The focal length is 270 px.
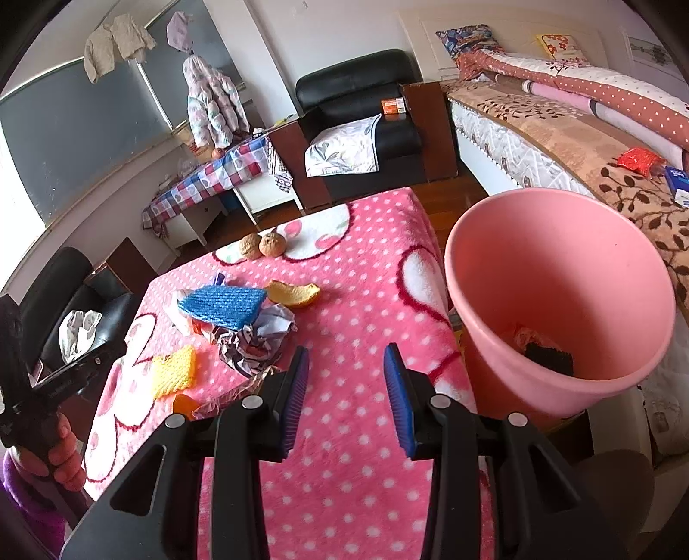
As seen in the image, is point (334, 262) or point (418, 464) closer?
point (418, 464)

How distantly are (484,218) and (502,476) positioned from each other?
23.4cm

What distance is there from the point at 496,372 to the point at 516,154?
2.182ft

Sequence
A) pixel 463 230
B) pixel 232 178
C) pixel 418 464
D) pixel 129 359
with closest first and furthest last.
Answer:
1. pixel 418 464
2. pixel 463 230
3. pixel 129 359
4. pixel 232 178

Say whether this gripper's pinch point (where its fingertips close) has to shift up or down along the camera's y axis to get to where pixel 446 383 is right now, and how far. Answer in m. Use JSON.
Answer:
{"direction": "down", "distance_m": 0.027}

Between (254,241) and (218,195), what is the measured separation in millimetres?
2061

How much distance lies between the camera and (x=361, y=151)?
118.2cm

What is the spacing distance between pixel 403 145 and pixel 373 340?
121.7 centimetres

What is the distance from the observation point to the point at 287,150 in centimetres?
126.2

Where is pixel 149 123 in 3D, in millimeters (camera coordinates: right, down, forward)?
(-1782, -1464, 1576)

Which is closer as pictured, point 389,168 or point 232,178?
point 389,168

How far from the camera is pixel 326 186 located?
1.397 m

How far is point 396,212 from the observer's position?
312mm

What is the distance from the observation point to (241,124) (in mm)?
1498

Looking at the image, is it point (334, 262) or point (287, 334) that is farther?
point (334, 262)

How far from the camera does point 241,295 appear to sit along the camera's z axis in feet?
0.815

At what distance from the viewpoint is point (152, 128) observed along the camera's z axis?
1.617 meters

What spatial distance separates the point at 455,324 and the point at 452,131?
1.323m

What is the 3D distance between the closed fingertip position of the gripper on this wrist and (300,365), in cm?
3.3

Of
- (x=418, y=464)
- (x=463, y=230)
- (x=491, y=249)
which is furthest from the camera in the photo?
(x=491, y=249)

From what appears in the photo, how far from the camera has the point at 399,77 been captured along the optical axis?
4.232ft

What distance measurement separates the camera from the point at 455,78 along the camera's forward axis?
122.9cm

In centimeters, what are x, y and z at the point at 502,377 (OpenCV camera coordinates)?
(11.3, 6.7, 15.8)

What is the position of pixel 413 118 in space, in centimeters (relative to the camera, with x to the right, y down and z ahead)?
(32.5, -79.7, 106.6)

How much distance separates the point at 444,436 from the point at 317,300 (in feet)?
0.696

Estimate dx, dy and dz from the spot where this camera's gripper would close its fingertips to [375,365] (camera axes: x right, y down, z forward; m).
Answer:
(0.022, 0.025, 0.064)

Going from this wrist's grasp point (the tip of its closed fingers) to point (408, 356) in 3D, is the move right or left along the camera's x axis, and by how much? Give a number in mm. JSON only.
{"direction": "right", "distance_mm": 44}
